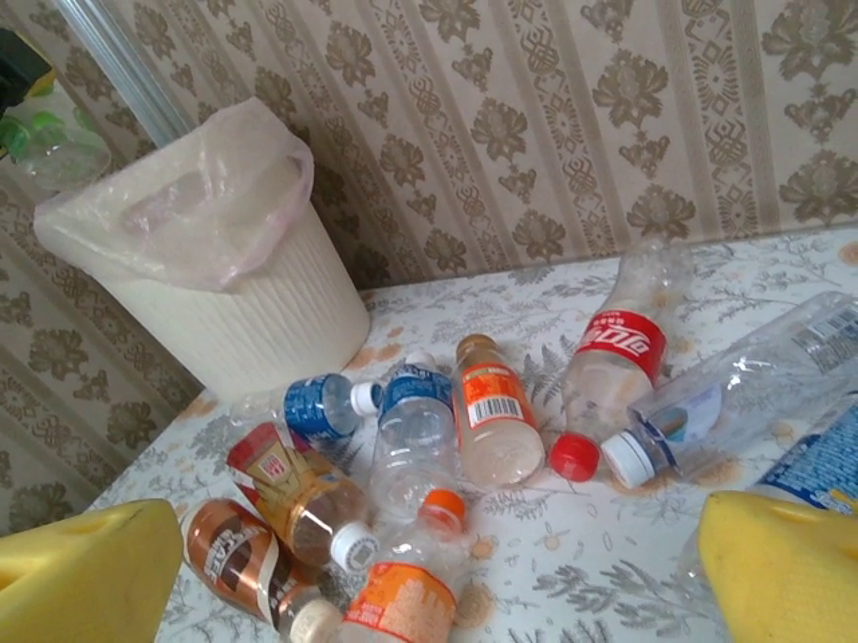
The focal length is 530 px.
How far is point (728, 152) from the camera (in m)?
0.483
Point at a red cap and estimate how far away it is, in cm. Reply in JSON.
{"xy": [573, 458], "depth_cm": 32.9}
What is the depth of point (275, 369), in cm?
58.1
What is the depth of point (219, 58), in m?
0.683
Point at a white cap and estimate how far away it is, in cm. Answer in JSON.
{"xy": [630, 462], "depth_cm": 31.3}
